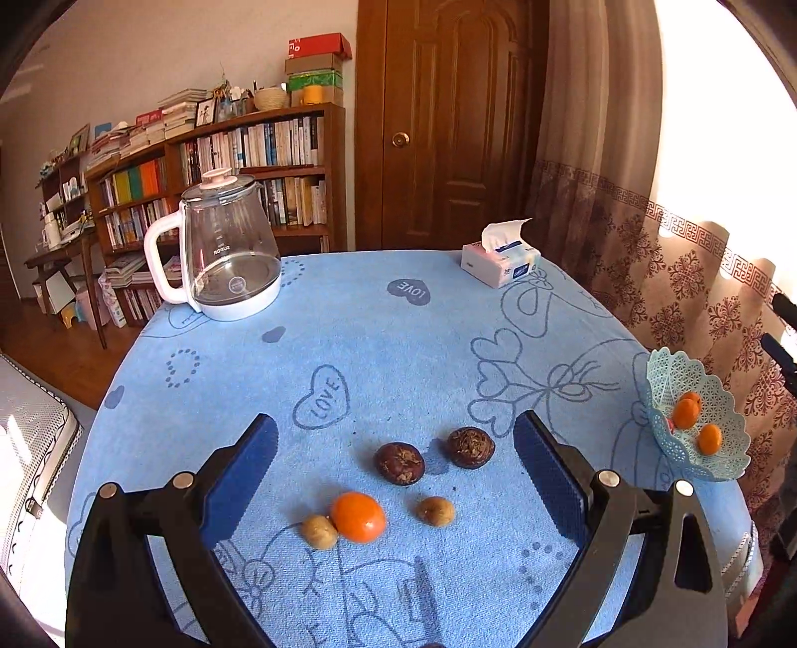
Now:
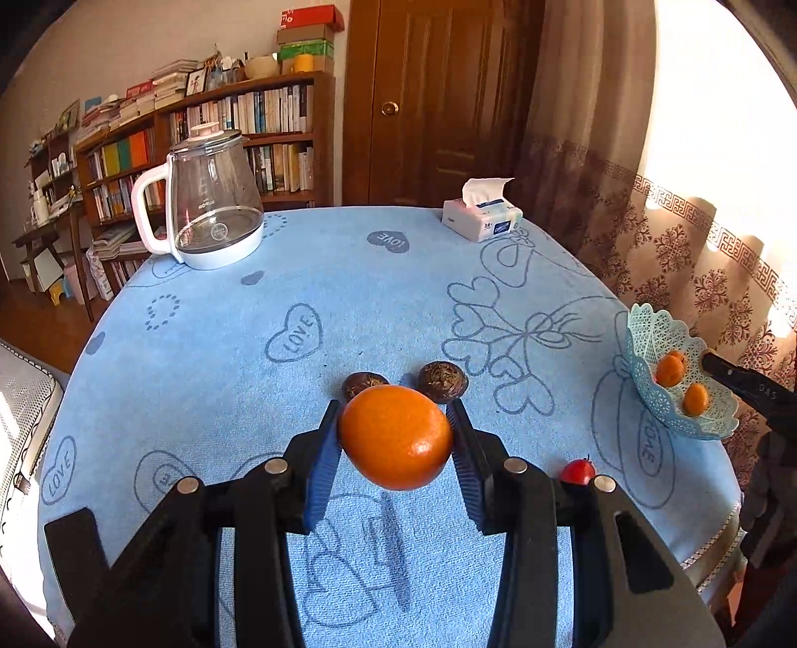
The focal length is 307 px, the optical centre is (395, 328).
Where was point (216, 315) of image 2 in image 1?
[240, 375]
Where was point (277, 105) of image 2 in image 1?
[288, 138]
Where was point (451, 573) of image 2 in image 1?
[479, 625]
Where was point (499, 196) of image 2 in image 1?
[517, 237]
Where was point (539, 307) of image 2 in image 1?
[560, 358]
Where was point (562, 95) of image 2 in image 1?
[572, 121]
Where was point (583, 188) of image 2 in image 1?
[595, 216]
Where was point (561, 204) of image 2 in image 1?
[575, 233]
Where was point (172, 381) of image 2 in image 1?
[199, 445]
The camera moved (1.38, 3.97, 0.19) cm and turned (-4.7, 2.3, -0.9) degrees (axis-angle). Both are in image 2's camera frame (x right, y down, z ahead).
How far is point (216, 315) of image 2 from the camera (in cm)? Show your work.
Same point in image 1: (240, 375)
Lens distortion: too large to triangulate
Depth by eye ≈ 30.5 cm
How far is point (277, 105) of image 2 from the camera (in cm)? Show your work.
Same point in image 1: (288, 138)
Lens distortion: too large to triangulate
Depth by eye ≈ 92.4 cm
